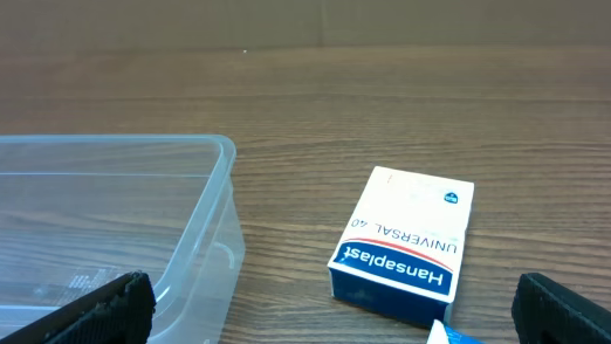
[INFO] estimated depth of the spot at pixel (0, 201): 13.6 inches
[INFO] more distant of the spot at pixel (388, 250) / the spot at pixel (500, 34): the spot at pixel (500, 34)
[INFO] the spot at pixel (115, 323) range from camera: 3.3 inches
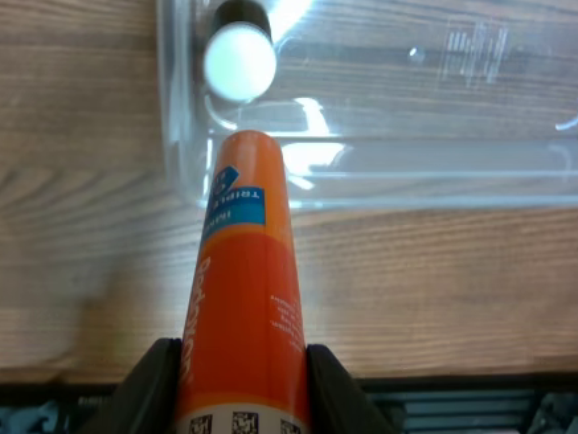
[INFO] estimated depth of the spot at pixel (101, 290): 13.0 inches
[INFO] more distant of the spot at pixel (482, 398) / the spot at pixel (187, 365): the spot at pixel (482, 398)
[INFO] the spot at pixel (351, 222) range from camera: 13.6 inches
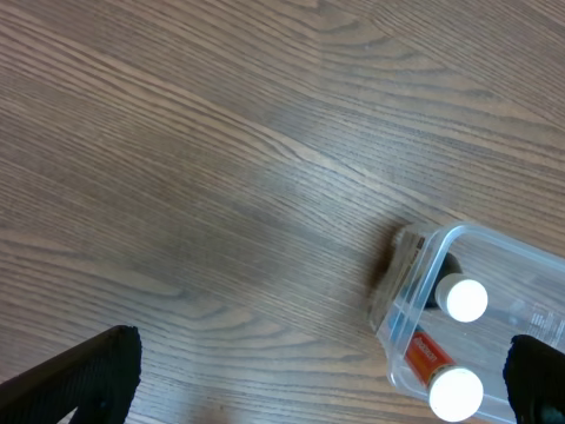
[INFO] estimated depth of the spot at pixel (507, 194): 14.1 inches
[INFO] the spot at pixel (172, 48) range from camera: 13.0 inches
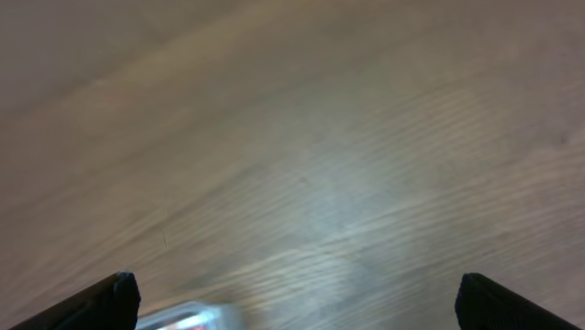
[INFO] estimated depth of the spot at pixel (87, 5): 17.5 inches
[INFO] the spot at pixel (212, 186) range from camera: 17.8 inches
